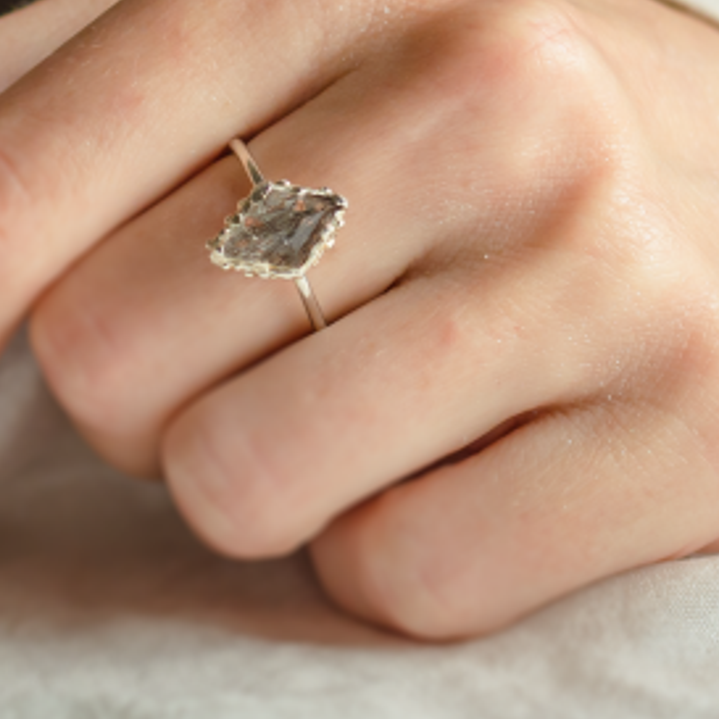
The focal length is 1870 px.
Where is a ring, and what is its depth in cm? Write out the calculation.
Position in the image: (280, 233)
Edge pixels: (233, 138), (325, 327)
Span in the image = sqrt((325 - 233)^2 + (327 - 138)^2) = 210 px
True span: about 1.8 cm
Distance from the camera = focal length * true span / span in the image = 1870 * 1.8 / 210 = 16.0 cm
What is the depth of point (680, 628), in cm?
15.5
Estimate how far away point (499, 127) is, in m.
0.162
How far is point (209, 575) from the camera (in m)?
0.178
